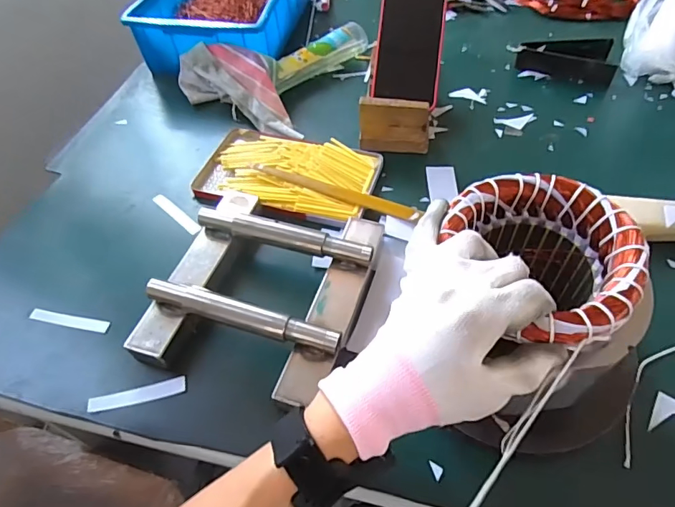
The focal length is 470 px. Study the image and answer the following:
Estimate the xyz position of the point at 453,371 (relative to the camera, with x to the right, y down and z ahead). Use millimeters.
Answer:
(63, 63, 251)

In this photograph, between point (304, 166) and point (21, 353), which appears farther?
point (304, 166)

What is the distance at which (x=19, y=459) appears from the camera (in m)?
0.66

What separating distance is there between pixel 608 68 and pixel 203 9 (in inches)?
22.92

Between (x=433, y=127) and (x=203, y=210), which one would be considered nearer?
(x=203, y=210)

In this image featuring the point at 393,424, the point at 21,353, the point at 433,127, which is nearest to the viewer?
the point at 393,424

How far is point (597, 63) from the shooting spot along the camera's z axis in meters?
0.64

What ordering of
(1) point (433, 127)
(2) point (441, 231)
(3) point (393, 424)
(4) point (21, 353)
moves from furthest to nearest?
1. (1) point (433, 127)
2. (4) point (21, 353)
3. (2) point (441, 231)
4. (3) point (393, 424)

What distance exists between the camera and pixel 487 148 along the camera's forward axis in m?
0.56

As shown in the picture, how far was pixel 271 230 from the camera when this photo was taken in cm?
44.5

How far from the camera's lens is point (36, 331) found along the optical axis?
0.44 metres

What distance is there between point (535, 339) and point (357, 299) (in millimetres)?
178

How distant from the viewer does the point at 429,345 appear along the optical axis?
25.6cm

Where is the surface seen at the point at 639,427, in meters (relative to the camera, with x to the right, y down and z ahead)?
(0.235, 0.135, 0.358)

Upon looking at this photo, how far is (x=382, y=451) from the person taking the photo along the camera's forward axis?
26.3cm

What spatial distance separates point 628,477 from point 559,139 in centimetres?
38.2

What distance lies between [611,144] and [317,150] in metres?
0.36

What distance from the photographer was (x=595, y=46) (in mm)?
660

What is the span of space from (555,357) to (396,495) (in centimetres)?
16.8

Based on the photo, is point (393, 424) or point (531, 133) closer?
point (393, 424)

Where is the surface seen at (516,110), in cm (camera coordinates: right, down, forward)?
(23.1, -18.4, 60.2)

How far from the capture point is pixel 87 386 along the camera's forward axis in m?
0.40

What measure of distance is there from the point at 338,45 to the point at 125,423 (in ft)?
1.81
